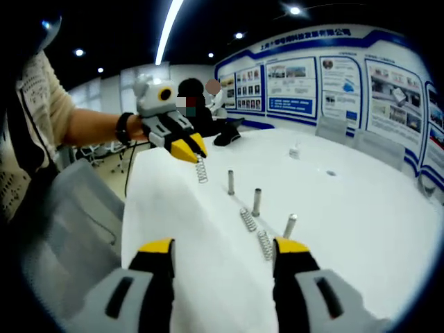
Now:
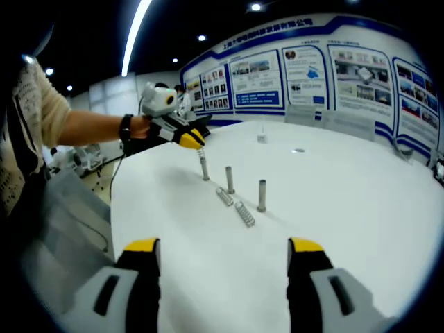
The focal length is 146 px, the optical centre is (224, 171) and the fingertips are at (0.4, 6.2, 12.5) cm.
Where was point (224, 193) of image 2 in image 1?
[247, 215]
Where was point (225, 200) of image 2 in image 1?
[247, 222]
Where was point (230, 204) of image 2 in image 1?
[253, 229]
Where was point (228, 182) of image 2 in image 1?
[255, 203]
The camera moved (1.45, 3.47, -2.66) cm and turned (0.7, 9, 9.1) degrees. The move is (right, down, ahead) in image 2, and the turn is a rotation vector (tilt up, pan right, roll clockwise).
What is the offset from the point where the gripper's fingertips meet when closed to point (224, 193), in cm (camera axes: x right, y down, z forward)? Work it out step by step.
In image 1: (247, 215)
Lens distortion: small
Without the rotation = (247, 215) rotated by (-0.7, -9, -9.1) degrees = (231, 214)
Shift in y = 214 - 193 = 21 px
Pixels from centre = 214 - 171 = 43 px
Depth = (focal length * move down - pixels from centre * move ahead) / shift = (146 * 3.47 - 43 * (-2.66)) / 21 = (506.62 - (-114.38)) / 21 = 621 / 21 = 29.6 cm
Right of the camera = (x - centre x) * depth / focal length = (224 - 224) * 29.6 / 146 = 0.0 cm
Down from the camera = (y - centre y) * depth / focal length = (193 - 171) * 29.6 / 146 = 4.5 cm
Offset = (right, down, depth) - fingertips = (0.0, 4.5, 29.6) - (0.4, 6.2, 12.5) = (-0.4, -1.7, 17.1) cm
Between the fingers? no
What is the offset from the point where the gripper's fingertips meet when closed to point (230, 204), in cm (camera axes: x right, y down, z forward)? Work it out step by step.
In image 1: (253, 229)
Lens distortion: too large to triangulate
Depth by eye ≈ 26.3 cm
Right of the camera = (x - centre x) * depth / focal length = (230 - 224) * 26.3 / 146 = 1.1 cm
Down from the camera = (y - centre y) * depth / focal length = (204 - 171) * 26.3 / 146 = 5.9 cm
Offset = (right, down, depth) - fingertips = (1.1, 5.9, 26.3) - (0.4, 6.2, 12.5) = (0.7, -0.3, 13.8) cm
Between the fingers? no
